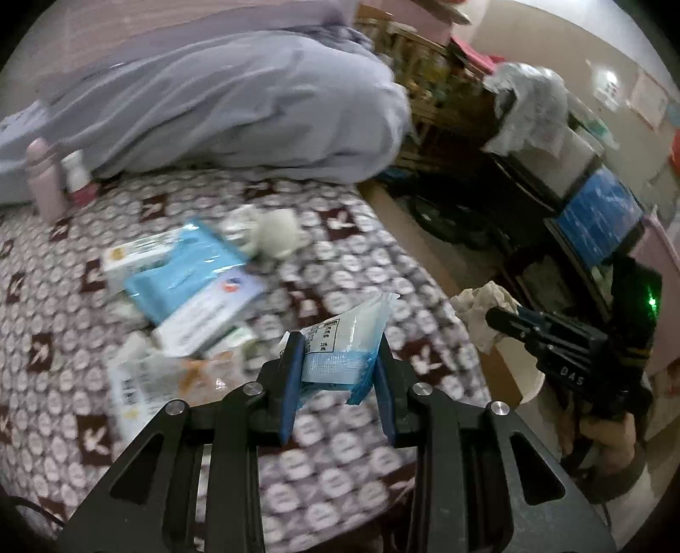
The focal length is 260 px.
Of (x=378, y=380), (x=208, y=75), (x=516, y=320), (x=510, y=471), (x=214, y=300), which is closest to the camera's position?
(x=510, y=471)

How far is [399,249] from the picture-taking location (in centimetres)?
36.4

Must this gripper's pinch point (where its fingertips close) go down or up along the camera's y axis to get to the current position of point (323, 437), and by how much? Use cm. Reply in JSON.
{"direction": "down", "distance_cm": 10.7}

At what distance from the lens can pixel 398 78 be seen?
772mm

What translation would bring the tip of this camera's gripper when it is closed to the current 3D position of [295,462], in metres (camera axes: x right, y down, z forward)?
(-0.035, 0.125, 0.054)

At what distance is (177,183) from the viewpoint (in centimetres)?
36.8

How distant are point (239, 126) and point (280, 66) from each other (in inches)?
4.18

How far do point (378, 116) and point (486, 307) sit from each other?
1.048ft

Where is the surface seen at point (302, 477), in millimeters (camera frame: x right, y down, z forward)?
(-29, 171, 176)

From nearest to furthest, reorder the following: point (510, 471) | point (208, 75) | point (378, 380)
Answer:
point (510, 471)
point (378, 380)
point (208, 75)

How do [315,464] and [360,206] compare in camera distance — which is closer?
[315,464]

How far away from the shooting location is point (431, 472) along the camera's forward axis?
45 millimetres

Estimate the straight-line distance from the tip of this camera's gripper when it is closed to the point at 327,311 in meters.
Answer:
0.154

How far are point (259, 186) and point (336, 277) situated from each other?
20.5 centimetres

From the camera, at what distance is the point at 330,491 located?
0.171 metres

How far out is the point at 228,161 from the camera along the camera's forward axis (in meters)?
0.378

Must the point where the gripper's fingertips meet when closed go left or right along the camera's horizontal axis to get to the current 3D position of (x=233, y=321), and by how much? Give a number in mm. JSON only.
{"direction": "left", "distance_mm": 95}

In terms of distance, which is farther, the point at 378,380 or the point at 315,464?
the point at 315,464

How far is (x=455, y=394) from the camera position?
0.820 feet

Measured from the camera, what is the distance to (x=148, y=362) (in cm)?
17.0

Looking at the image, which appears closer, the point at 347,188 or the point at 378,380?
the point at 378,380

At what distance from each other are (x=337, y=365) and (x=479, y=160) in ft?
4.716

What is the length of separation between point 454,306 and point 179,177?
45.9 cm

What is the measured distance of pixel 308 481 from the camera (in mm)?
174

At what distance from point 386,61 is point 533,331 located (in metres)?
0.952

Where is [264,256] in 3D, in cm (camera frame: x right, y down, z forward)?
(-8.6, -2.6, 30.7)

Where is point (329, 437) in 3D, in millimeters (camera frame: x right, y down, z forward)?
(-6, 142, 203)
